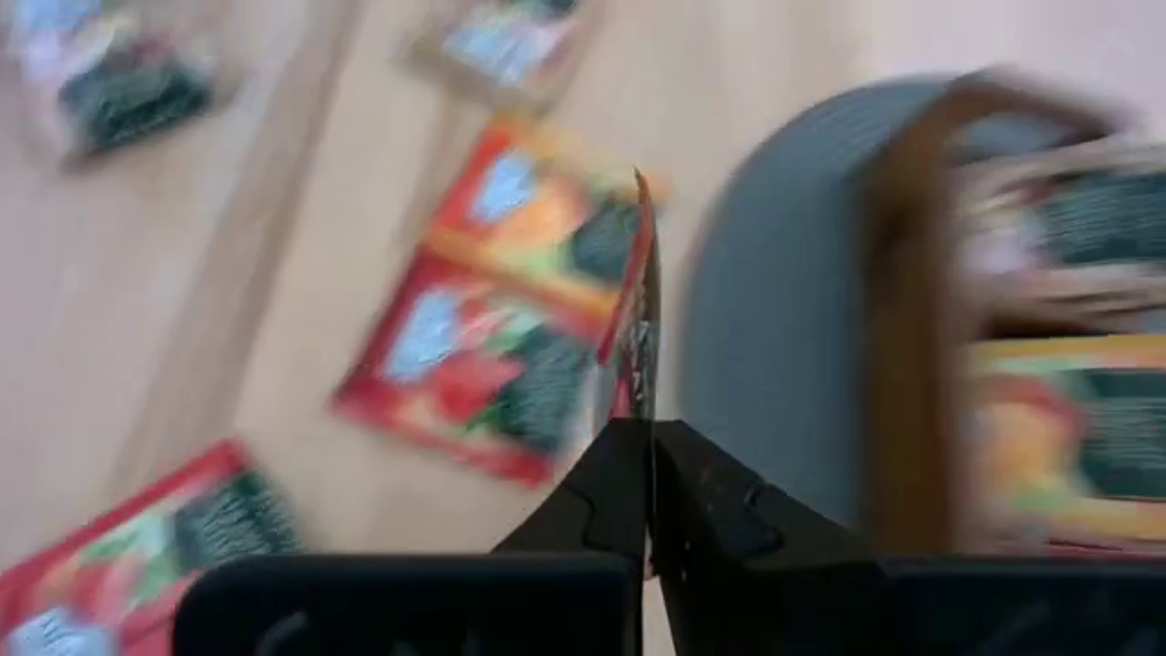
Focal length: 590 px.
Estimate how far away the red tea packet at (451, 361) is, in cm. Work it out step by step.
Actual size ≈ 7.4 cm
Edges: (376, 329), (578, 416)
Size in the image = √((578 - 376)² + (416 - 329)²) = 220 px
Depth = focal length × actual size / size in the image = 590 × 7.4 / 220 = 19.8 cm
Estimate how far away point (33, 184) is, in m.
0.190
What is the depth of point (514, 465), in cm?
19.2
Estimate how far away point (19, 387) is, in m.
0.170
